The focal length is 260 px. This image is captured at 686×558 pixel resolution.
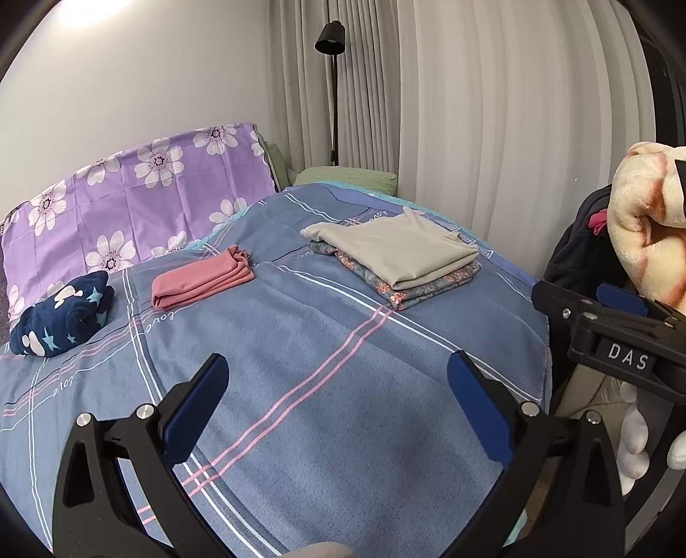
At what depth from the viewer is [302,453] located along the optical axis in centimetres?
20.7

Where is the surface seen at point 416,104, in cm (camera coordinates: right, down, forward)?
(30.1, -68.8, 84.6)

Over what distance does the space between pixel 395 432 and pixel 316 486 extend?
9.2cm

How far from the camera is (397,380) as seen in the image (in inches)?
10.77

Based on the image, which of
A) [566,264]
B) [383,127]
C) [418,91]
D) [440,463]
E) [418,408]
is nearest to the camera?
[440,463]

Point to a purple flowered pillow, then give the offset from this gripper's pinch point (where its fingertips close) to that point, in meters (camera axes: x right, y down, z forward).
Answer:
[129, 201], offset (-0.874, -0.356, 0.667)

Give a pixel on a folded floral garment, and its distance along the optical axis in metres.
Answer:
(425,287), 0.382 metres

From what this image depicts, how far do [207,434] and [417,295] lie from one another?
0.33 metres

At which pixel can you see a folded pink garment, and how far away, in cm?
(201, 277), 44.7 cm

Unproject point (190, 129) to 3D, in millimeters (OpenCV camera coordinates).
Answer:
(-784, -784, 1053)

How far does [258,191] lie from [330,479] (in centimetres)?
123.4

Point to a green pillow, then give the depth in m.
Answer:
(348, 177), 1.041 m

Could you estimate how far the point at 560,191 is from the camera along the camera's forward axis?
0.63 meters

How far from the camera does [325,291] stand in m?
0.40

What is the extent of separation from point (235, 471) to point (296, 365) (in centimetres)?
14.4

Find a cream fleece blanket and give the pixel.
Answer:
[643,236]

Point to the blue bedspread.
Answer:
(321, 364)

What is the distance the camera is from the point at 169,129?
3.155 feet

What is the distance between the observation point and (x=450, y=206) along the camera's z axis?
3.084 feet

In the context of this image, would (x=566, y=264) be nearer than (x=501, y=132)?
Yes

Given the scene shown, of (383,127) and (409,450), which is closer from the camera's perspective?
(409,450)

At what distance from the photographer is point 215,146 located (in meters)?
1.06

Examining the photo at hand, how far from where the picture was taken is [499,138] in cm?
70.7
